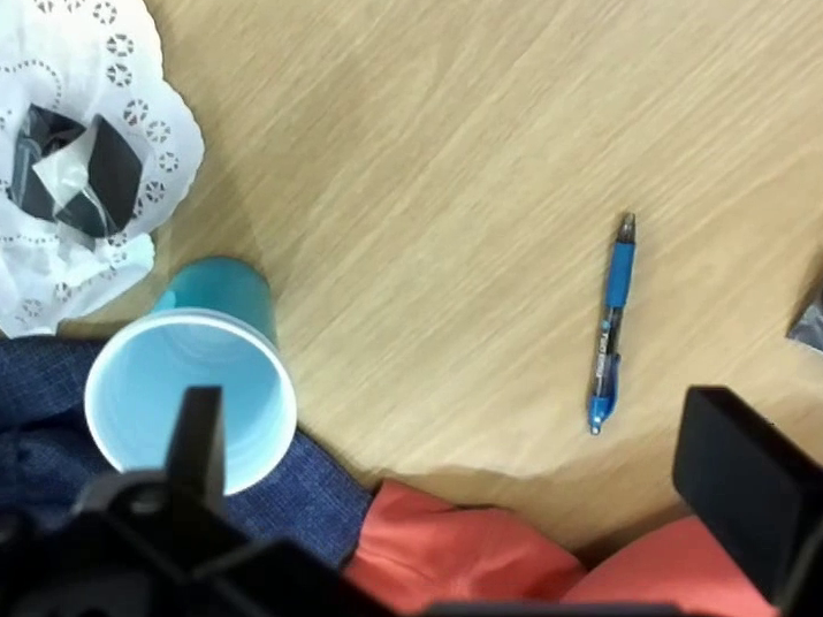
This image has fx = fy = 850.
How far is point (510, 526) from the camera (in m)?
0.52
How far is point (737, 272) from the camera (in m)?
0.48
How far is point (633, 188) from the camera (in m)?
0.46
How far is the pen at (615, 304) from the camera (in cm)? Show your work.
Real size: about 13.3 cm
Edges: (597, 434), (629, 213)
Apparent size = sqrt((629 - 597)^2 + (434 - 213)^2) = 223 px
Depth = focal length * real size / apparent size = 850 * 13.3 / 223 = 50.7 cm
